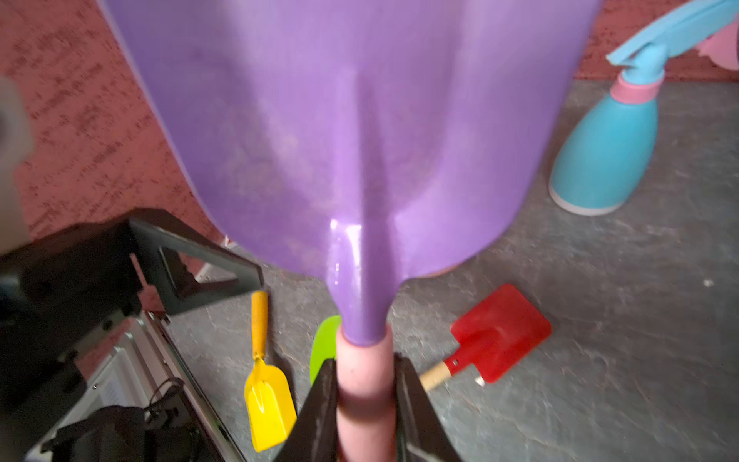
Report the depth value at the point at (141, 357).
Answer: 49.0 centimetres
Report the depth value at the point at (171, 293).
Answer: 16.6 centimetres
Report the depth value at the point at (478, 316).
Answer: 31.3 centimetres
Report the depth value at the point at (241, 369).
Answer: 40.4 centimetres
